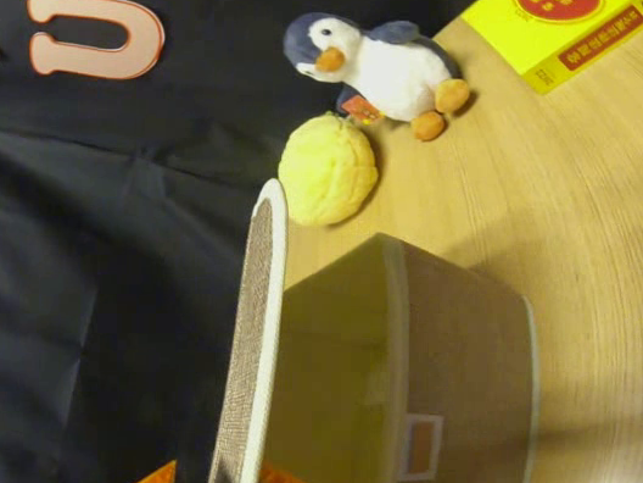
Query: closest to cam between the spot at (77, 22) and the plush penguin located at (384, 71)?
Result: the plush penguin located at (384, 71)
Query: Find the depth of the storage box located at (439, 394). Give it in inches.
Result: 7.3 inches
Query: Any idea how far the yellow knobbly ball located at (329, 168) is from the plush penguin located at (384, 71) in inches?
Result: 6.5 inches
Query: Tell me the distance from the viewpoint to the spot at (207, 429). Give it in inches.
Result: 38.6 inches
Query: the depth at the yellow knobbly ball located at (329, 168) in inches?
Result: 20.5 inches
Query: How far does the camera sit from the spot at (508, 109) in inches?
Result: 14.9 inches
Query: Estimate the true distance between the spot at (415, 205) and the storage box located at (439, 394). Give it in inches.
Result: 12.9 inches
